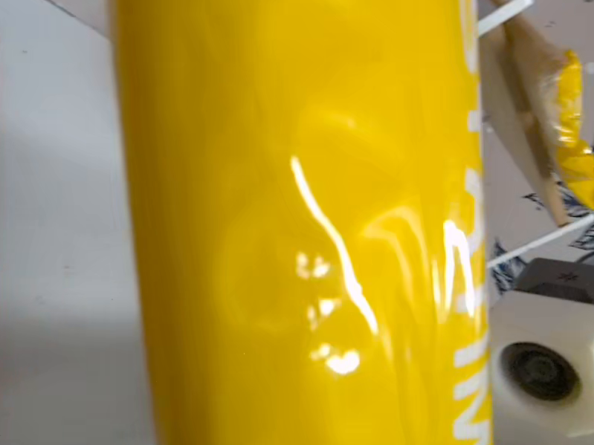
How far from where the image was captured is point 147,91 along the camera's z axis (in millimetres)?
64

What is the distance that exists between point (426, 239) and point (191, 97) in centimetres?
4.1

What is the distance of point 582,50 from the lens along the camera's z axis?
77.7cm

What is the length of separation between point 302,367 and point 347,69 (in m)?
0.038

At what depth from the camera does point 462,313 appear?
0.294 feet

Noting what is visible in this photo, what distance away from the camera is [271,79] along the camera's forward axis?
63 mm

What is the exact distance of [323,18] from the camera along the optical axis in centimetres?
6.6

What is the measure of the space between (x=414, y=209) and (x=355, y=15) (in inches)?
1.09

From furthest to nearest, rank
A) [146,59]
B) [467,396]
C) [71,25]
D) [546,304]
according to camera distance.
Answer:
[71,25], [546,304], [467,396], [146,59]

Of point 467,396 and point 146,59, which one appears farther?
point 467,396

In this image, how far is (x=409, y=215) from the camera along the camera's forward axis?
77 mm

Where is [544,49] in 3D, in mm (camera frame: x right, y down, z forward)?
(178, -118, 390)

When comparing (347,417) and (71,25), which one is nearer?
(347,417)

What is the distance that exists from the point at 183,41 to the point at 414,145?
0.037 metres

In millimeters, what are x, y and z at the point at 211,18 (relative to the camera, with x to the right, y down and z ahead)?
(-11, -23, 61)

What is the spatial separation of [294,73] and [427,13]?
0.088 feet

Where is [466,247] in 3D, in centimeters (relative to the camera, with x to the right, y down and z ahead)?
(2.9, 0.4, 9.0)

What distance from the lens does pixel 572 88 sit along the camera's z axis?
1.283 ft

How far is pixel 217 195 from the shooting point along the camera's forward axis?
6.5cm

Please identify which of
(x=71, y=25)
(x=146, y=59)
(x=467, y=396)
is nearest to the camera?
(x=146, y=59)

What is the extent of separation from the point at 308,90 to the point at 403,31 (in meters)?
0.019

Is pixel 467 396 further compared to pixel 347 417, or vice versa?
pixel 467 396

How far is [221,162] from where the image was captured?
6.4cm
